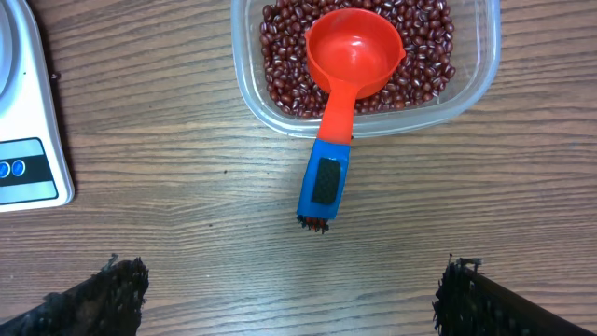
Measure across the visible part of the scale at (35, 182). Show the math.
True span ≈ 15.5 cm
Opposite edges: (37, 27), (37, 207)
Apparent span = 207 - 27 = 180 px
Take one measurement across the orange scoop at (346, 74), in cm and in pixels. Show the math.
True span ≈ 5.3 cm
Opposite edges: (307, 50), (374, 92)
Apparent span = √((374 - 307)² + (92 - 50)²) = 79 px
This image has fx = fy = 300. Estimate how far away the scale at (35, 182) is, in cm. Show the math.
Distance = focal length × true span / apparent span = 300 × 15.5 / 180 = 25.8 cm
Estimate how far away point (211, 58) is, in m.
0.261
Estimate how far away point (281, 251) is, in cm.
27.5
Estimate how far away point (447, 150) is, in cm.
25.6
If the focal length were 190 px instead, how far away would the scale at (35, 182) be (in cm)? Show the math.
Distance = focal length × true span / apparent span = 190 × 15.5 / 180 = 16.4 cm
